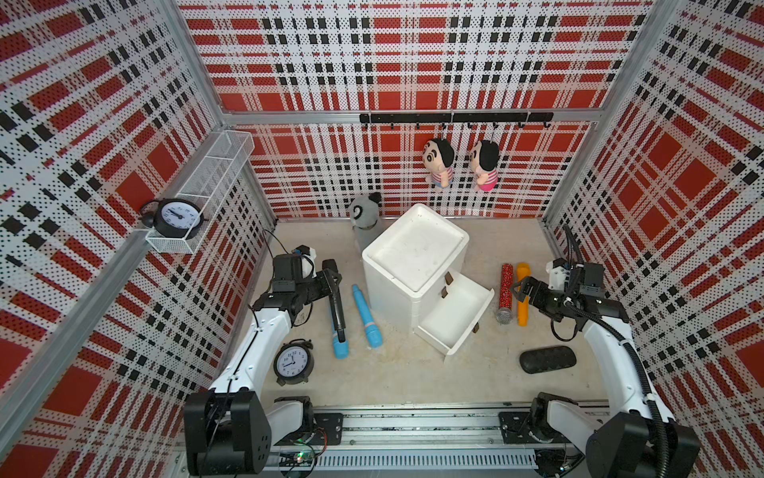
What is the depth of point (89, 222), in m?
0.54
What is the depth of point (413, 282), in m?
0.75
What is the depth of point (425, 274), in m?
0.77
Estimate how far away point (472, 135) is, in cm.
99.7
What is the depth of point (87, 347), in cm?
53.3
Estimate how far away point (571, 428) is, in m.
0.56
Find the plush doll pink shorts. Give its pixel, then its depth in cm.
(484, 156), 95.6 cm
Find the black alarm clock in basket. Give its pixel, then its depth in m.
(178, 218), 0.652 m
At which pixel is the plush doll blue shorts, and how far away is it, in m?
(438, 154), 0.929 m
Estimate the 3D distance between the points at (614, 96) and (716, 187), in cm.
40.1
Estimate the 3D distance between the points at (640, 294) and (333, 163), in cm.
104.9
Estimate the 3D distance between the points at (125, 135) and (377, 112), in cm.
61.5
